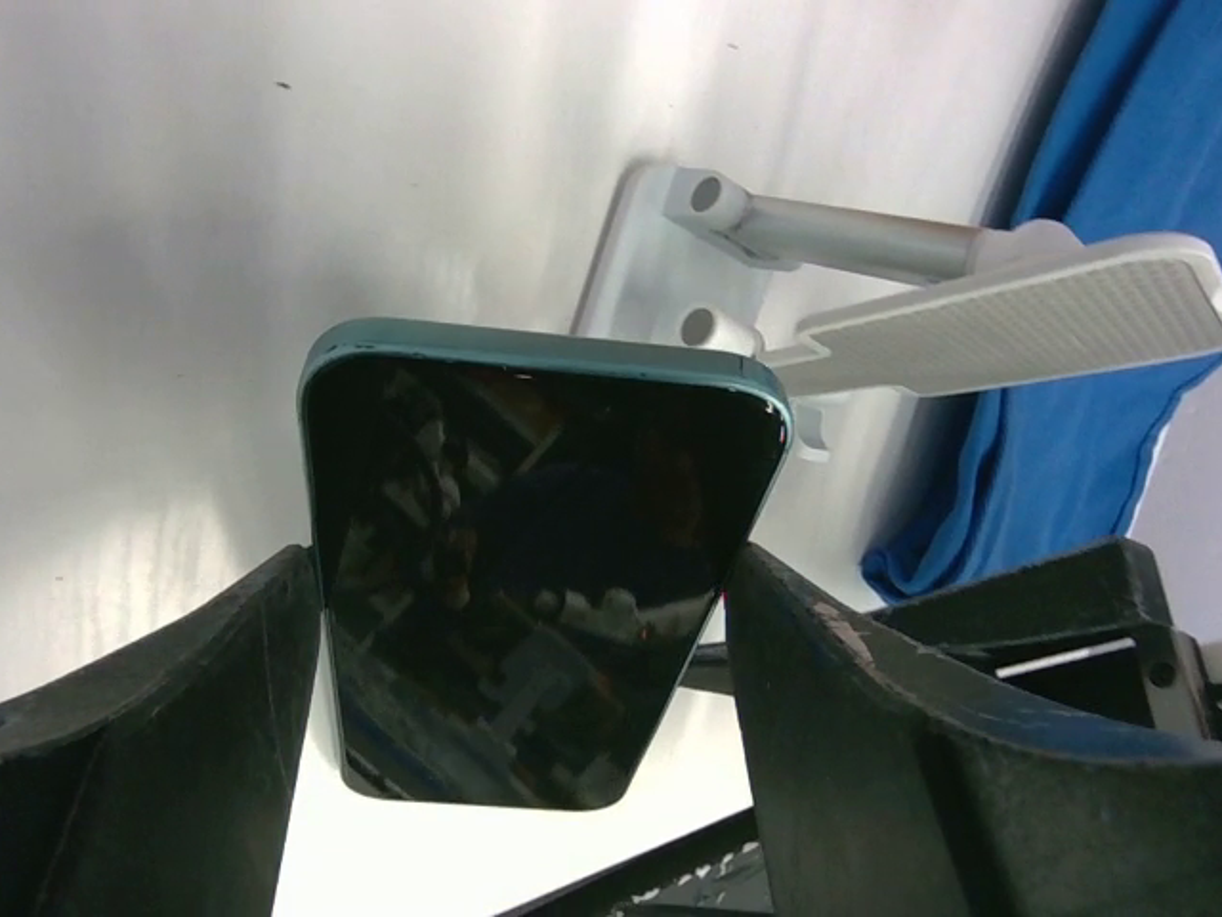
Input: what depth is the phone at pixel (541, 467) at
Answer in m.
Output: Its depth is about 0.123 m.
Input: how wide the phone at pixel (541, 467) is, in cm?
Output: Around 6.8 cm, I'd say.
